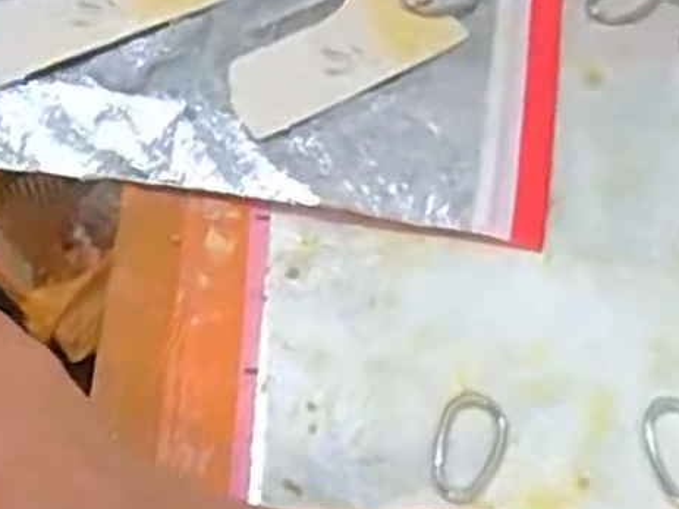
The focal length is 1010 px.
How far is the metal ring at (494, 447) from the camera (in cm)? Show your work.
Endpoints: (485, 394), (451, 503)
Actual size: about 3.4 cm
Size in pixels = sqrt((485 - 451)^2 + (503 - 394)^2) = 114 px
Distance = focal length * actual size / size in pixels = 1010 * 3.4 / 114 = 30.1 cm
